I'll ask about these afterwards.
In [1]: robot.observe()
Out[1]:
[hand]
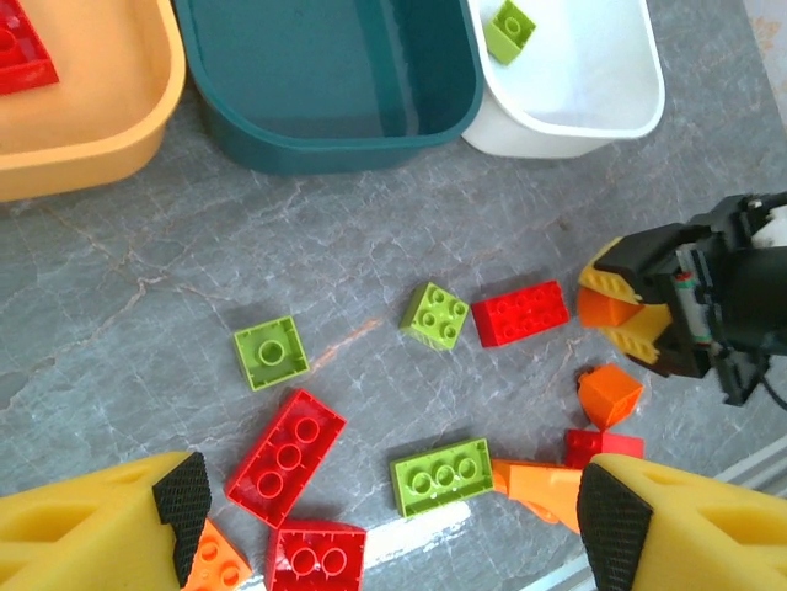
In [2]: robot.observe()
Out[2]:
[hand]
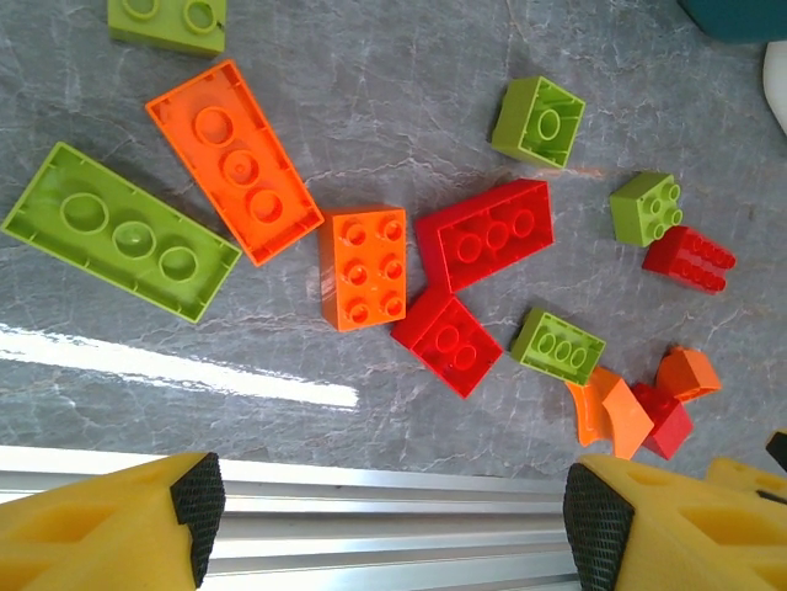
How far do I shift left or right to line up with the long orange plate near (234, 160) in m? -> left by 0.057 m
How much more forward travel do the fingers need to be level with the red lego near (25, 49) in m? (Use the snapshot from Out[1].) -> roughly 0.192 m
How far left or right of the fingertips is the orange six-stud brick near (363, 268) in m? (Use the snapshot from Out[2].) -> left by 0.012 m
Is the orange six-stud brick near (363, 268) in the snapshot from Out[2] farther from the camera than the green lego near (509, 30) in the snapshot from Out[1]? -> no
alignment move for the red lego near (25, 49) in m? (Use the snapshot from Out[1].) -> left by 0.181 m; up by 0.078 m
